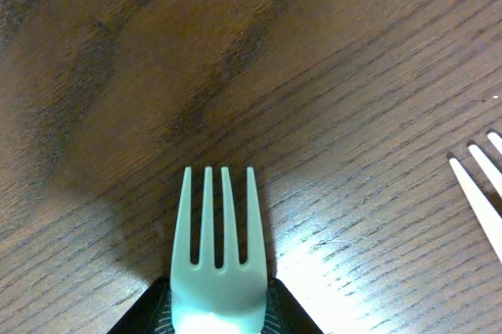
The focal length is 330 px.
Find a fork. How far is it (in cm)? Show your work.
Pixel: (217, 294)
Opposite edges: (171, 267), (266, 267)
Size in the image = 266 − 171 = 95 px
Actual size ≈ 2.5 cm
Depth = focal length × actual size ÷ size in the image = 330 × 2.5 ÷ 95 = 8.7 cm
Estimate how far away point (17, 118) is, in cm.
7.9
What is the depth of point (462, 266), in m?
0.094
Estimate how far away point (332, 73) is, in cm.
7.5
